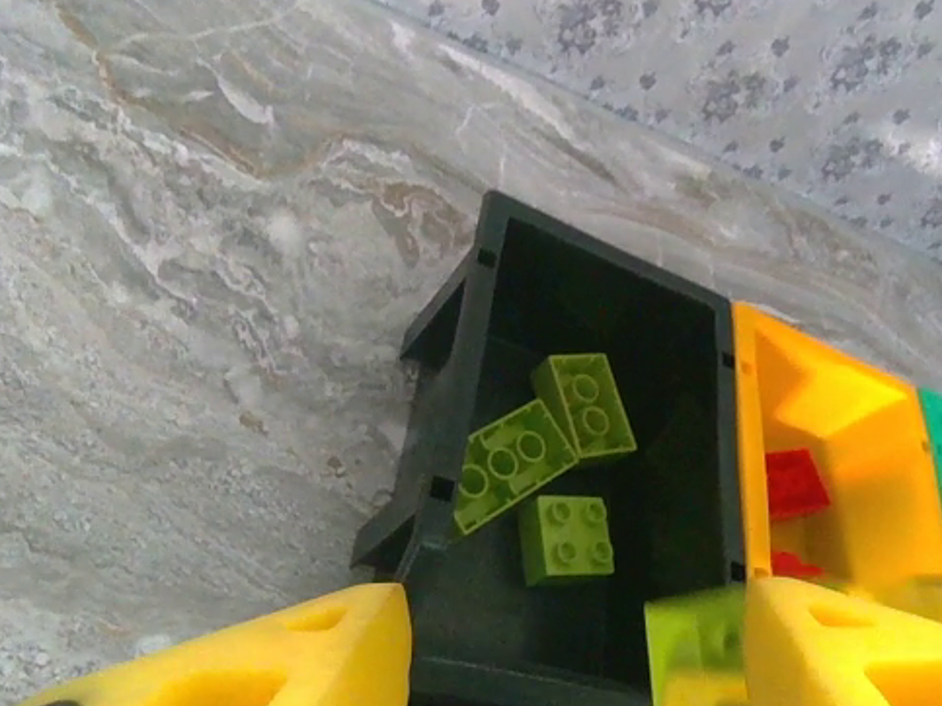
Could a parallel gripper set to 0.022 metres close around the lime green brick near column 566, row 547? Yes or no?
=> No.
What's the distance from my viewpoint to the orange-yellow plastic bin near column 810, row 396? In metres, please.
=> 0.380 metres.
